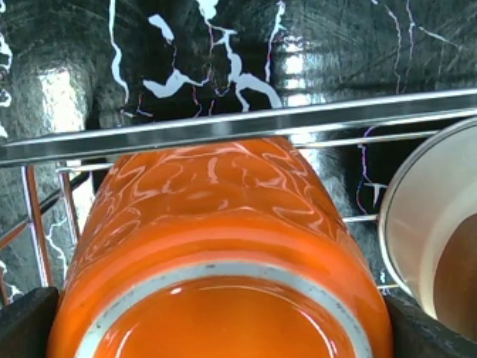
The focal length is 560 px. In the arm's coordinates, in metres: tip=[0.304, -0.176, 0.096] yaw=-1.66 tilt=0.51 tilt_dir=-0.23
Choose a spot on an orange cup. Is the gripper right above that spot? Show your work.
Orange cup: pixel (220, 341)
Where the gripper would land: (223, 311)
Gap right in the image ~ -0.003 m
Gap up in the image ~ 0.009 m (measured parallel to the ground, though from here the point appears below the landing spot)
Image right, in the arm's axes = (cos(yaw), sin(yaw)) = (cos(-1.66), sin(-1.66)) = (-0.089, -0.996)
Image up, in the arm's axes = (-sin(yaw), cos(yaw)) = (0.996, -0.089)
Move = gap right * image right + gap up * image up = -0.003 * (-0.089, -0.996) + 0.009 * (0.996, -0.089) = (0.009, 0.002) m
New position = tip + move = (0.304, -0.176) + (0.009, 0.002) = (0.313, -0.174) m
Distance to move = sqrt(0.009**2 + 0.002**2) = 0.009 m
Lined up (within 0.02 m)? 0.009 < 0.02, so yes
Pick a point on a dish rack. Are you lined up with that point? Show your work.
Dish rack: pixel (328, 121)
Where the gripper would land: (223, 311)
Gap right in the image ~ 0.021 m
Gap up in the image ~ 0.053 m
Image right, in the arm's axes = (cos(yaw), sin(yaw)) = (cos(-1.66), sin(-1.66)) = (-0.089, -0.996)
Image up, in the arm's axes = (-sin(yaw), cos(yaw)) = (0.996, -0.089)
Move = gap right * image right + gap up * image up = 0.021 * (-0.089, -0.996) + 0.053 * (0.996, -0.089) = (0.051, -0.026) m
New position = tip + move = (0.304, -0.176) + (0.051, -0.026) = (0.355, -0.202) m
Distance to move = sqrt(0.051**2 + (-0.026)**2) = 0.057 m
Lined up (within 0.02 m)? 0.057 >= 0.02, so no
